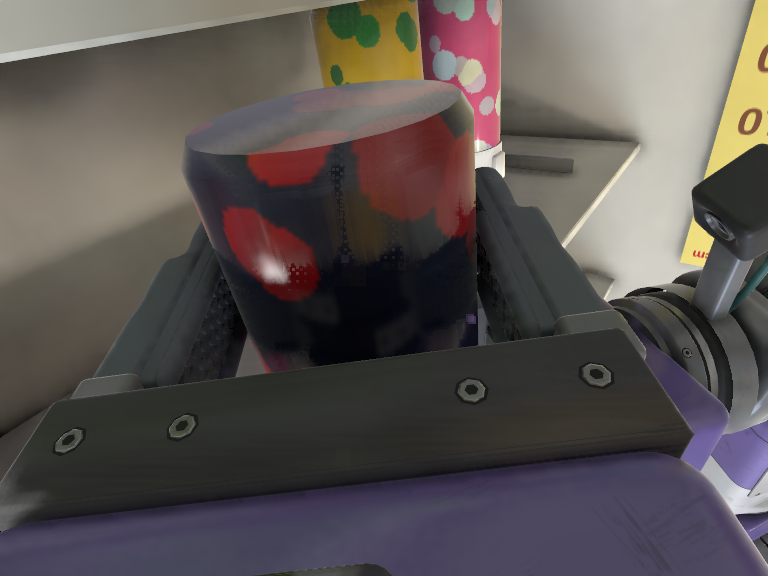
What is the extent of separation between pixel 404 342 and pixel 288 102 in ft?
0.255

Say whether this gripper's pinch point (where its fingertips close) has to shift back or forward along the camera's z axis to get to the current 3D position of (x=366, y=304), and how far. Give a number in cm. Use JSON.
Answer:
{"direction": "back", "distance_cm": 5.2}

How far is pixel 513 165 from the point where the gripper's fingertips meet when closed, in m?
0.777

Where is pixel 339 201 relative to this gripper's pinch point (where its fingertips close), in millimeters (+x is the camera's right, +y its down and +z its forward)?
(1, 6, -67)

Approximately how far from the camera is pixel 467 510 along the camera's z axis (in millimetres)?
49

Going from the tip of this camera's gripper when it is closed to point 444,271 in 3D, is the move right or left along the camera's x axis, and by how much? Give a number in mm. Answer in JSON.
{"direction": "right", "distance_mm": 25}

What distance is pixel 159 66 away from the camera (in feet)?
1.561

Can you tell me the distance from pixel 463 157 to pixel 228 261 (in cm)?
6.1

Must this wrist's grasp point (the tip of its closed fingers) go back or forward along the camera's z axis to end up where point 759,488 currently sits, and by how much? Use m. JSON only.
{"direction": "forward", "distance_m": 0.132}

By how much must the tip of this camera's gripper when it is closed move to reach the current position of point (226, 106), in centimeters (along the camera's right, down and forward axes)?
(-19.2, -20.9, 39.6)

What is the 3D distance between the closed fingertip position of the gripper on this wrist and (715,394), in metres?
0.154

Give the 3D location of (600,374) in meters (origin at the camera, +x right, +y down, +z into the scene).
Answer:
(0.031, 0.012, 0.061)

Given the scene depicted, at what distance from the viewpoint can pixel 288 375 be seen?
0.069m

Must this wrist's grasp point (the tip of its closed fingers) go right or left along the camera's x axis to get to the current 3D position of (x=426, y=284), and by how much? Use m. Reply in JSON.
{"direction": "right", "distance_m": 0.020}

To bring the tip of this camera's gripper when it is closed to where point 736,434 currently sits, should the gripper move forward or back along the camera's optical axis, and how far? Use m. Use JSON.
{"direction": "forward", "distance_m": 0.109}

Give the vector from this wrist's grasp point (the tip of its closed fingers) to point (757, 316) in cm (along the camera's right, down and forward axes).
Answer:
(16.2, 3.5, 2.3)

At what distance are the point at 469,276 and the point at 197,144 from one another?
0.075m

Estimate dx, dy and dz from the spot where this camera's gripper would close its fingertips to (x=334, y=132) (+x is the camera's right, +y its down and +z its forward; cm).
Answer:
(0.0, -0.9, -6.3)

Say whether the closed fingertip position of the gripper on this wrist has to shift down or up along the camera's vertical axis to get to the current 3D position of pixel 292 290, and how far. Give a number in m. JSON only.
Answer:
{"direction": "down", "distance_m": 0.024}

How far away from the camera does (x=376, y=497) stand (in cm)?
5.2
